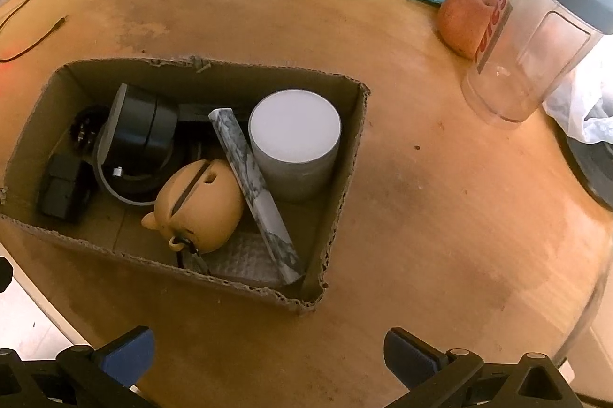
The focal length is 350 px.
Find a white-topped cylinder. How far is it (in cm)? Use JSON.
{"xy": [295, 131], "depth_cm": 19.0}
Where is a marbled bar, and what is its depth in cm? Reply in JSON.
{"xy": [257, 192], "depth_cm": 20.9}
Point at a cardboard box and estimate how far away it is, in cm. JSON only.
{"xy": [337, 206], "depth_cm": 16.6}
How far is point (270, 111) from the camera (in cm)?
19.4
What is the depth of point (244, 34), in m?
0.299
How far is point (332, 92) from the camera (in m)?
0.200
